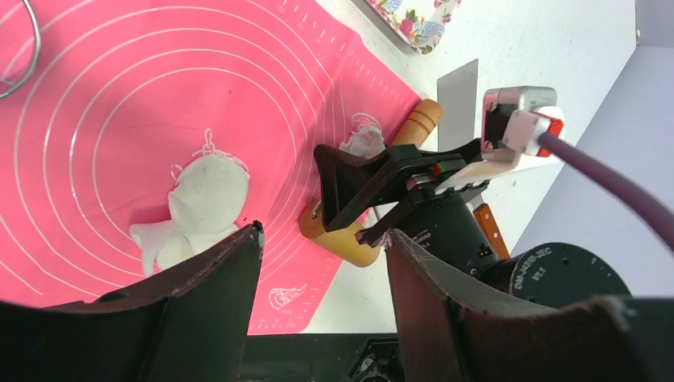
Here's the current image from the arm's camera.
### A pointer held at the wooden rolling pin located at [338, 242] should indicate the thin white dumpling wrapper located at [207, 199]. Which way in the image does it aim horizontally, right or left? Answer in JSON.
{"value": "left"}

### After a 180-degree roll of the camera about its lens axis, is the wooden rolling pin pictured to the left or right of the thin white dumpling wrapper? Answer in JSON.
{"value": "left"}

